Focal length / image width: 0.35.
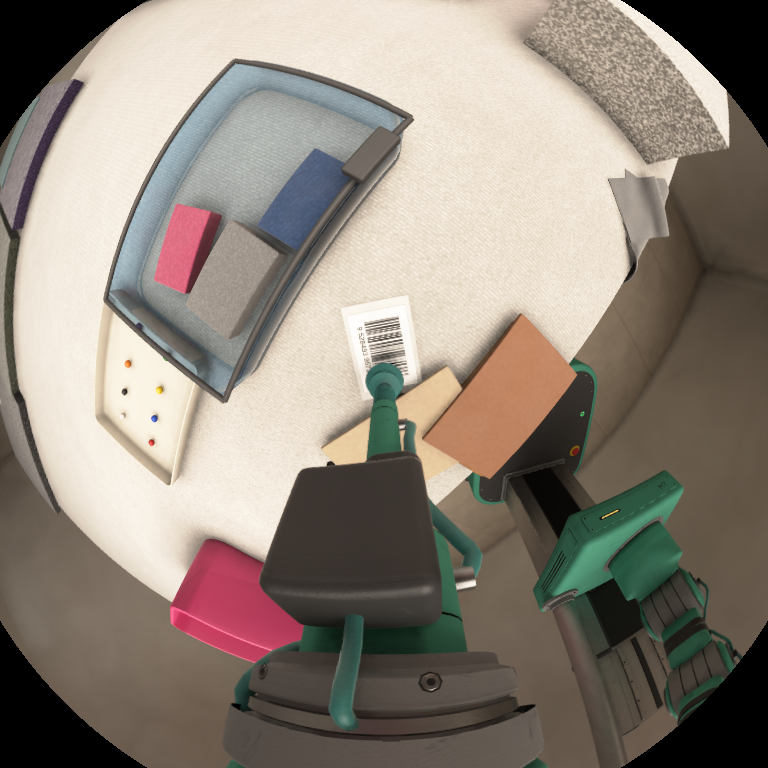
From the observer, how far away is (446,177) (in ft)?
0.61

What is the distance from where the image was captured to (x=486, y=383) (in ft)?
0.77

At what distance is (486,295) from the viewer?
0.23 meters

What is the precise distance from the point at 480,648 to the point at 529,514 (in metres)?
1.10

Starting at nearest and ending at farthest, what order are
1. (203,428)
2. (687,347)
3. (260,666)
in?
1. (260,666)
2. (203,428)
3. (687,347)

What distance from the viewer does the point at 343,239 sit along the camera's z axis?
0.681 ft

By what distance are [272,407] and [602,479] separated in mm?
1566

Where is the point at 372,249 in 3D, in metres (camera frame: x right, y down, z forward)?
(-0.010, -0.114, 0.211)

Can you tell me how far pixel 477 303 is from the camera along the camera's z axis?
0.746 feet

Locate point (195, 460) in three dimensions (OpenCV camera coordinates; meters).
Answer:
(-0.255, 0.104, 0.297)

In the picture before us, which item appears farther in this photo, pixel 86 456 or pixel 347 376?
pixel 86 456

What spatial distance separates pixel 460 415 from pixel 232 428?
0.814ft

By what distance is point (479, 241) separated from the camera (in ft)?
0.68

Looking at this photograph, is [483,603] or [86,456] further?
[483,603]

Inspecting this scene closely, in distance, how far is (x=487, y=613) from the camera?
3.583ft

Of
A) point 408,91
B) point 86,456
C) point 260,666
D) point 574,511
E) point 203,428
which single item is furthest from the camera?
point 574,511

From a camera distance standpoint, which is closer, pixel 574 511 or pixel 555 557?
pixel 555 557

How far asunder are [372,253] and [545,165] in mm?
202

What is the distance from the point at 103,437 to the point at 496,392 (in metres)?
0.62

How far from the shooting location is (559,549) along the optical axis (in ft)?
1.24

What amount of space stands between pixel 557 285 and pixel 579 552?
42.3 centimetres

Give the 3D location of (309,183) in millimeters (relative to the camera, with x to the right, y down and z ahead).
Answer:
(-57, -153, 163)

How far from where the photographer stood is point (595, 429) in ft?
3.69
